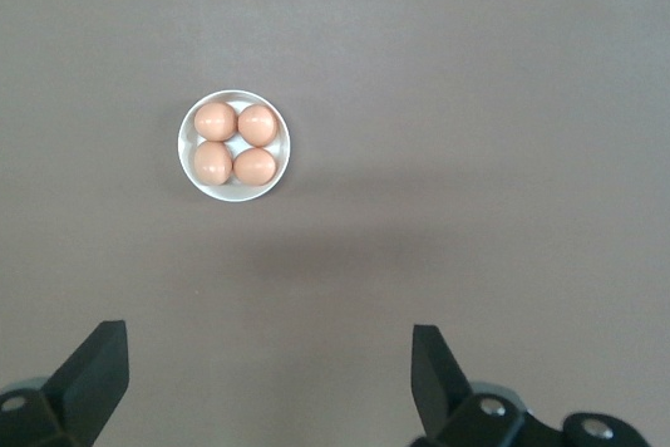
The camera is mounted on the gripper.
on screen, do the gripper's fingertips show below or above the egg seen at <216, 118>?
Below.
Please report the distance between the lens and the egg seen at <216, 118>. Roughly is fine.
51 centimetres.
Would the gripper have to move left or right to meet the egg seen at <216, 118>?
Left.
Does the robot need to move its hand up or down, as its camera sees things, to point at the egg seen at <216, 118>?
Up.
